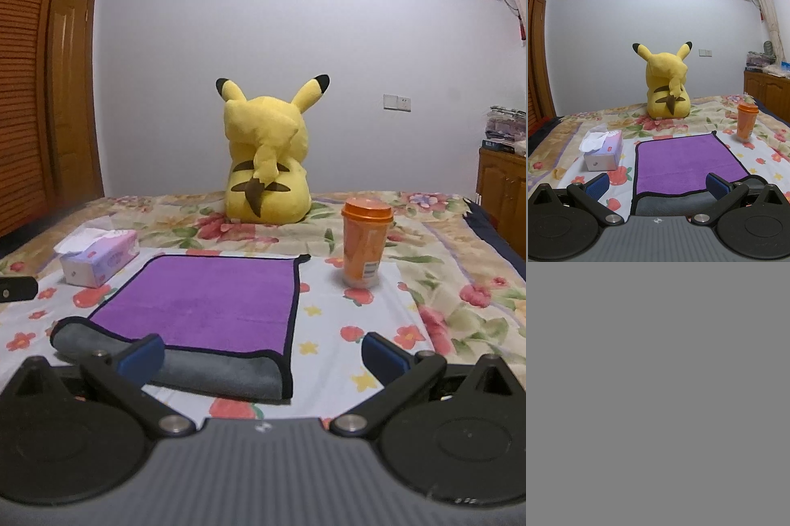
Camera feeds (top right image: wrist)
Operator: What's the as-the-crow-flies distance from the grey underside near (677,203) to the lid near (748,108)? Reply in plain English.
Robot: Close to 15.3 in.
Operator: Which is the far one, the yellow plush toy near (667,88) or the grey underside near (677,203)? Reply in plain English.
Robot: The farther one is the yellow plush toy.
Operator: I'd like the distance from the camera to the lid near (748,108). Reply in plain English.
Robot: Depth: 17.2 in.
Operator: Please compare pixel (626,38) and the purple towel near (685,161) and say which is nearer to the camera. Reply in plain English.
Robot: The purple towel near (685,161) is nearer the lens.
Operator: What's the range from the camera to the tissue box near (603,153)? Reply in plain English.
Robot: 14.8 in from the camera.
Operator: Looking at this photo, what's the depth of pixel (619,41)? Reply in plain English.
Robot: 56.9 in, roughly.
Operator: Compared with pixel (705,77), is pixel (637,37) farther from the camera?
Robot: No
